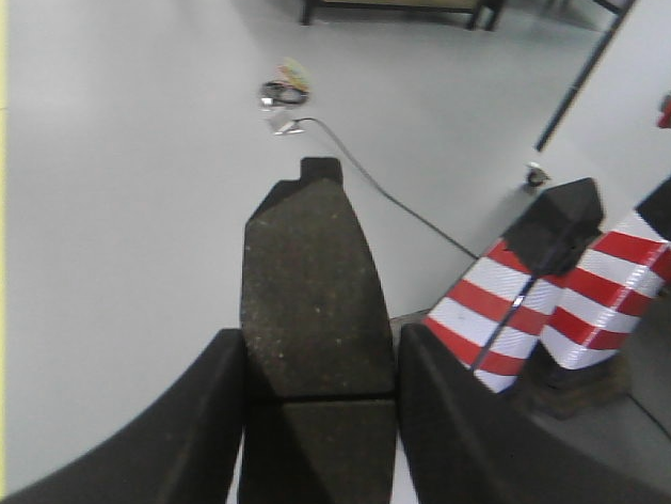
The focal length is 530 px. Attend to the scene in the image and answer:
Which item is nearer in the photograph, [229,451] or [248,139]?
[229,451]

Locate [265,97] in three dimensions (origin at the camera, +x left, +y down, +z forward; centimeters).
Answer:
(28.5, -62.5, 209.9)

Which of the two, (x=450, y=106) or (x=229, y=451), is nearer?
(x=229, y=451)

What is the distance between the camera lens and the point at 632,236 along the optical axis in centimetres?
117.9

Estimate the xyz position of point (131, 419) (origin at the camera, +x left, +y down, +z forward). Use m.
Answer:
(0.432, 0.354, 1.128)

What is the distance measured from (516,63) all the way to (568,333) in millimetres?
2034

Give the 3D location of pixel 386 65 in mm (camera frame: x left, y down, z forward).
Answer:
(-253, -919, 2565)

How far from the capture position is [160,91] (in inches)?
78.77

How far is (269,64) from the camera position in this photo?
2.323 meters

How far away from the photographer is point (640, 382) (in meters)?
1.514

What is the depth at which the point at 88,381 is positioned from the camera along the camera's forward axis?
1166mm

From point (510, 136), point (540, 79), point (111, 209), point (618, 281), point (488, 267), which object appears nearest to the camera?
point (488, 267)

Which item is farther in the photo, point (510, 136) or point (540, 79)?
point (540, 79)

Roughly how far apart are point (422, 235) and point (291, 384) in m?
1.656

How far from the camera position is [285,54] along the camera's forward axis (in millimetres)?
2423

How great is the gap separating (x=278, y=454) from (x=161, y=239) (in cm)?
145.1

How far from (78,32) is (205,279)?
4.754 ft

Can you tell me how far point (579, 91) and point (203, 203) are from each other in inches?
51.80

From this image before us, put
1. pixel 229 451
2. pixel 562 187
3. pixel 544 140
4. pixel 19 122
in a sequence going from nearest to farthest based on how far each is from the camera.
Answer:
1. pixel 229 451
2. pixel 562 187
3. pixel 19 122
4. pixel 544 140

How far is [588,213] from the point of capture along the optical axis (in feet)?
3.030

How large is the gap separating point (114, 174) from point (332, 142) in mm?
795

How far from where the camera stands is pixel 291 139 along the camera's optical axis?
1.962 metres

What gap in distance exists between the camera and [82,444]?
3.532ft
